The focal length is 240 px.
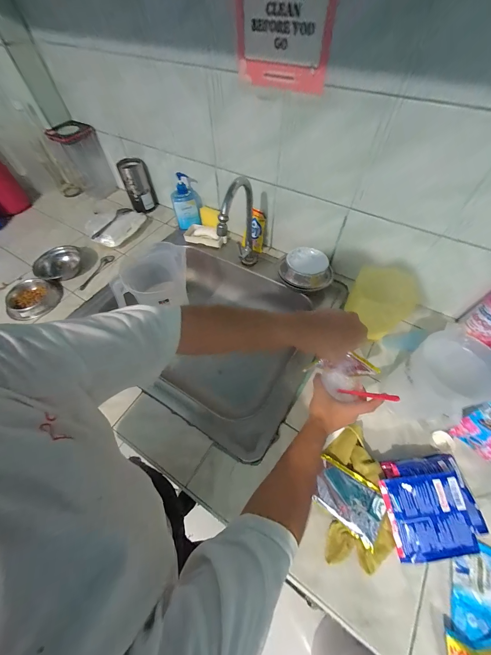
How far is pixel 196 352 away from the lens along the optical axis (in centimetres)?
32.9

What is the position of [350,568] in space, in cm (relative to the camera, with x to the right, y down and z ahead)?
(16.7, 38.2, 38.8)

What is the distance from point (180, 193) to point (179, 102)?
0.263 metres

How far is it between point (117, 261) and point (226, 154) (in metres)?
0.462

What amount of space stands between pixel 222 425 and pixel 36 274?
2.279ft

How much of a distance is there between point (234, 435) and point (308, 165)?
2.064 ft

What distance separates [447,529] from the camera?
1.246ft

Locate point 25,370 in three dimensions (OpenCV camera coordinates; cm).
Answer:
(-18.5, 3.6, 20.4)

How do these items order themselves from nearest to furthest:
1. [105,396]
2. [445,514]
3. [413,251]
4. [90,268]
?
1. [105,396]
2. [445,514]
3. [413,251]
4. [90,268]

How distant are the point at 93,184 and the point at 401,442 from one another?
1.341 metres

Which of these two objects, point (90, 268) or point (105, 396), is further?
point (90, 268)

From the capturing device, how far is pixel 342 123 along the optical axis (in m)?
0.478

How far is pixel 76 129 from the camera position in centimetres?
81.2

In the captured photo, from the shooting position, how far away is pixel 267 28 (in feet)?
1.427

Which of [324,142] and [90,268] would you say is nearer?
[324,142]

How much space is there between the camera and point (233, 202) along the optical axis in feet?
2.442

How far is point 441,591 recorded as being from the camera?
37.2cm

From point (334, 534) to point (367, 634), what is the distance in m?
0.119

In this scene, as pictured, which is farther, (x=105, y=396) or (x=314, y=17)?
(x=314, y=17)

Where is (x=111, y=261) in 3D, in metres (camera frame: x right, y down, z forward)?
(-0.427, -0.210, 0.778)

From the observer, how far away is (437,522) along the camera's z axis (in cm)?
38.4

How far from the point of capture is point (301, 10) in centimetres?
40.0

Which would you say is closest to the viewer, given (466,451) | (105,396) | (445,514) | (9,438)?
(9,438)
